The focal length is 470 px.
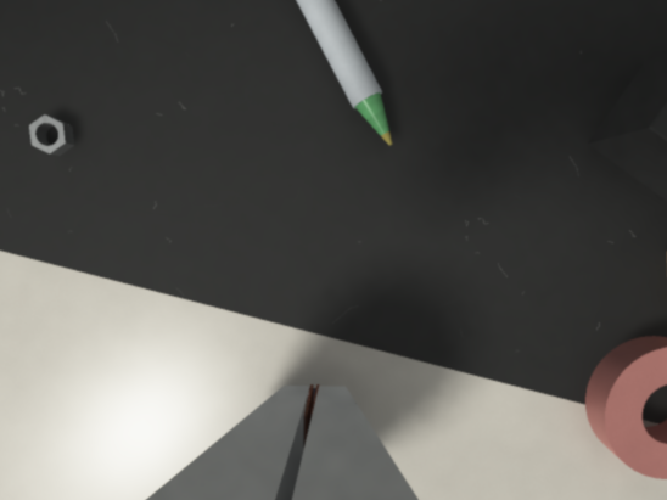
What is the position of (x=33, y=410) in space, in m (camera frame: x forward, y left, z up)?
(0.256, 0.159, -0.085)

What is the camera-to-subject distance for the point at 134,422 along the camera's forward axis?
0.256m

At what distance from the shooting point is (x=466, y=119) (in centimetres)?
23.7

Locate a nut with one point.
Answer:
(41,131)

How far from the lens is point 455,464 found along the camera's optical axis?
0.835 ft

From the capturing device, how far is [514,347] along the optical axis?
0.811 ft

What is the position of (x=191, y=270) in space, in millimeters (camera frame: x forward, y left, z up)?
(247, 73, -11)

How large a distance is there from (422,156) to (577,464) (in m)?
0.189

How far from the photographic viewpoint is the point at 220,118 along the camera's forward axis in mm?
240

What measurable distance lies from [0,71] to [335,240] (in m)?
0.184

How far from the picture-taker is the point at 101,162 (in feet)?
0.797

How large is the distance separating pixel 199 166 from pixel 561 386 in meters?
0.224

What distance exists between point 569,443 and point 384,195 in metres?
0.170

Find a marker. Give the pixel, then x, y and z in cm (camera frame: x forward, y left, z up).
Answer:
(337,43), at (22.0, -0.2, 9.6)

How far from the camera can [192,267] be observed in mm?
247

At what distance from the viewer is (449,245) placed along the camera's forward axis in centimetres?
24.3
